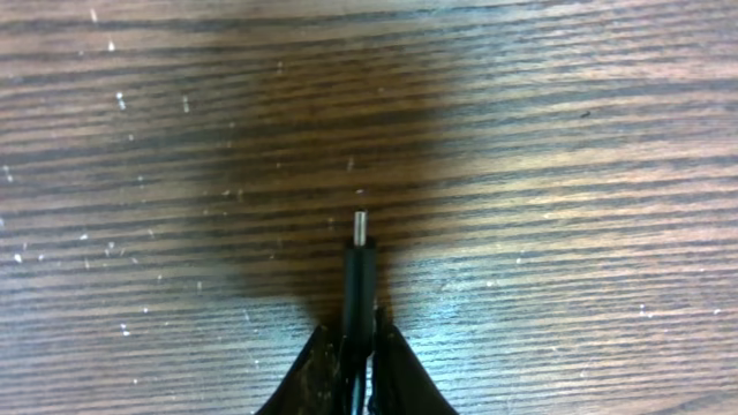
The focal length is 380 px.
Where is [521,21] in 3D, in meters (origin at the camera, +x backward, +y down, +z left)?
(-0.073, -0.036, -0.031)

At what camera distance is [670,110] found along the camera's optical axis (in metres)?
0.080

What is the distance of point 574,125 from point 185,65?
82 mm

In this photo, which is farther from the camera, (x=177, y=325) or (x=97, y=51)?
(x=177, y=325)

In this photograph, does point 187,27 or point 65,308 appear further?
point 65,308

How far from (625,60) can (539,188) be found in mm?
31

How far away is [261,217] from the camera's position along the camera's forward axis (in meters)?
0.086

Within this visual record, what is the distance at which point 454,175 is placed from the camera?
0.276 ft

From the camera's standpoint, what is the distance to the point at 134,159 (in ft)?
0.263

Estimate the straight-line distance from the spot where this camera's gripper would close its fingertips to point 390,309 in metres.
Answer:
0.011

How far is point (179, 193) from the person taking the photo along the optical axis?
0.273 feet

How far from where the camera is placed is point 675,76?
0.256ft

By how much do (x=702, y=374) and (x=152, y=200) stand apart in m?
0.155

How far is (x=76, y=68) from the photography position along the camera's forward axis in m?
0.074

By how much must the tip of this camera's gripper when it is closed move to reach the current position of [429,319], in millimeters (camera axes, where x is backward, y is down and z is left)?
(-3, -5, -17)

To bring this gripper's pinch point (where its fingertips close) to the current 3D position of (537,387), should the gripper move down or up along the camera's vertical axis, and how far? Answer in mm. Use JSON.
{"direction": "down", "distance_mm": 18}

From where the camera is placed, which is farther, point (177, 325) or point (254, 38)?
point (177, 325)

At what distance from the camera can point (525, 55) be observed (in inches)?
2.98

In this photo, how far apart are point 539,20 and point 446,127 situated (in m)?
0.027

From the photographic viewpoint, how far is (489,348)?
101mm

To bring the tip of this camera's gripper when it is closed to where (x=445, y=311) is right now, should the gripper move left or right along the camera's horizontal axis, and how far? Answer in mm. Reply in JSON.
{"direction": "right", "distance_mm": 21}

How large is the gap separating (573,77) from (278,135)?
0.063 metres

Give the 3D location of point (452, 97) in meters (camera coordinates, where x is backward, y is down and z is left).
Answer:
(-0.078, -0.023, -0.018)

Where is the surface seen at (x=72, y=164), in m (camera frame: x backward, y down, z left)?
(-0.080, -0.009, 0.063)

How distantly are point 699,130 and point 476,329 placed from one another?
69mm
